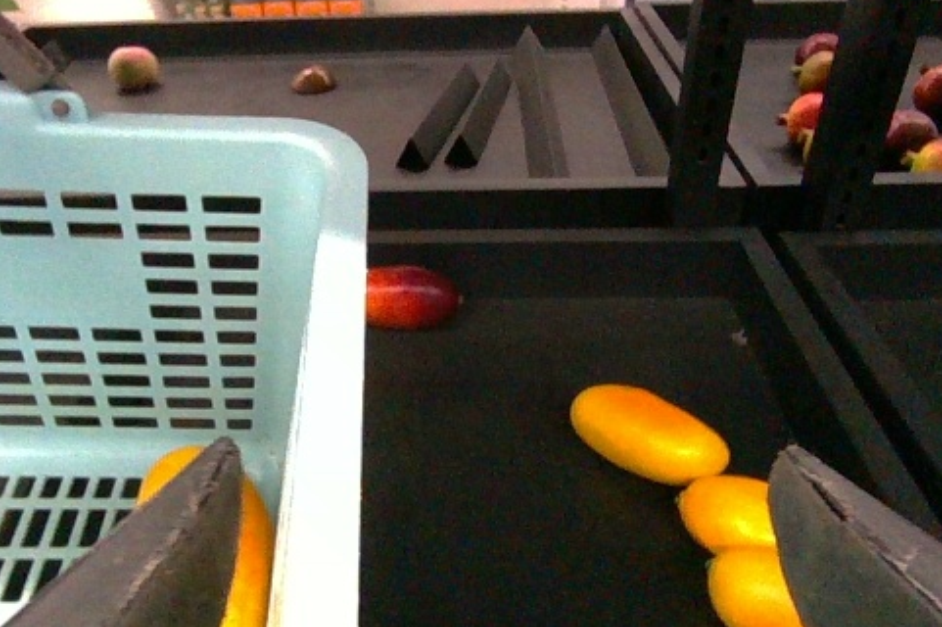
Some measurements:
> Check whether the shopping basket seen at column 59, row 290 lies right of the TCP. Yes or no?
No
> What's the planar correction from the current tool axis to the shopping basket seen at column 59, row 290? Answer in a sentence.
In the end effector's frame, pointing the fingers straight at the shopping basket seen at column 59, row 290 calls for a shift of 18.3 centimeters to the left and 10.8 centimeters down.
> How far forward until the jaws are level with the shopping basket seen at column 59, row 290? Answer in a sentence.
The forward offset of the shopping basket seen at column 59, row 290 from the gripper's fingertips along the approach axis is 23.5 centimeters.
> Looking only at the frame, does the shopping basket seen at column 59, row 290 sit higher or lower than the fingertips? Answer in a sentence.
The shopping basket seen at column 59, row 290 is higher in the frame.
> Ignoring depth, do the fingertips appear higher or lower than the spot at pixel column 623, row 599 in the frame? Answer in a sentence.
In the frame, the fingertips appear higher than the spot at pixel column 623, row 599.
